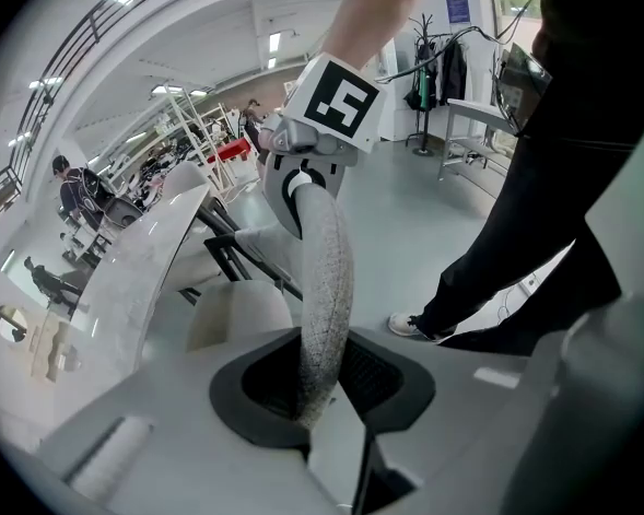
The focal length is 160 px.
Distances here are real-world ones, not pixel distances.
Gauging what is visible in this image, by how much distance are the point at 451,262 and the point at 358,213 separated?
861 mm

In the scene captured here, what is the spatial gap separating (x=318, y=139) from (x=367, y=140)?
53mm

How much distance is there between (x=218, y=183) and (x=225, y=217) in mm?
2199

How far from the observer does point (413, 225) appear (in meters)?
1.230

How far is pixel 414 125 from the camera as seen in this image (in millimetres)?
2046

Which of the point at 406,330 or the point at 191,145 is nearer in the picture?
the point at 406,330

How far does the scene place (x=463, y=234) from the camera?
3.516ft

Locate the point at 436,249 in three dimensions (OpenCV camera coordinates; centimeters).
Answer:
(83.4, -4.6, 106.0)

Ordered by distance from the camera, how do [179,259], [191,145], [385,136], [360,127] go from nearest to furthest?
[360,127], [179,259], [191,145], [385,136]

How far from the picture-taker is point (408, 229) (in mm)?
1226

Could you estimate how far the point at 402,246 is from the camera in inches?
45.14

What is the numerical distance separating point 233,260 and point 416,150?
2.748m

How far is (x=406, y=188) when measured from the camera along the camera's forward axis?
1.520 metres

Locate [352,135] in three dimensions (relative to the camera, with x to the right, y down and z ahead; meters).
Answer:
(0.032, -0.122, 0.138)

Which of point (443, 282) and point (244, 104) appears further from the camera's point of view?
point (244, 104)

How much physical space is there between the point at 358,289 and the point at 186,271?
97.7 cm

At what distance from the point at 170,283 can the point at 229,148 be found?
9.375 ft

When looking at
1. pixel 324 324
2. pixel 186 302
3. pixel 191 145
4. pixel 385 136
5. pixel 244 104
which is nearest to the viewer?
pixel 324 324

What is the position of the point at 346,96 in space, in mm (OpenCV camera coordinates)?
(23, -145, 109)

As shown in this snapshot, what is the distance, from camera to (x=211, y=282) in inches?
48.73

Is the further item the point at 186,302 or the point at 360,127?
the point at 186,302

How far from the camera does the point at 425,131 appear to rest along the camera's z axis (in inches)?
66.35

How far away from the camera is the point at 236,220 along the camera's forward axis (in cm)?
172.3
